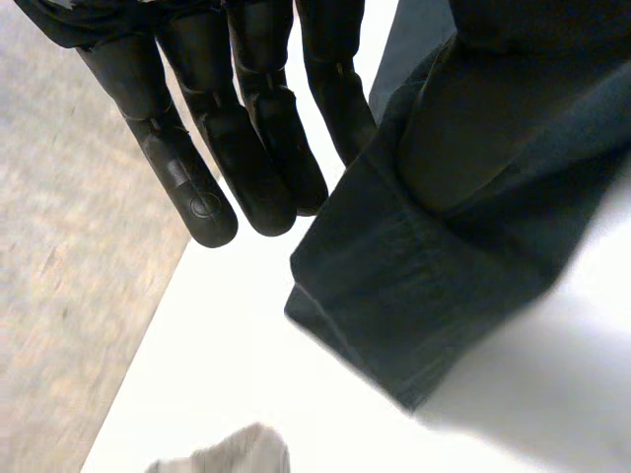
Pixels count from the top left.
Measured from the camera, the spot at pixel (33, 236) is 17.4 inches away.
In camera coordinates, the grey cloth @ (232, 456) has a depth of 9.1 inches.
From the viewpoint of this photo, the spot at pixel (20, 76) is 17.1 inches away.
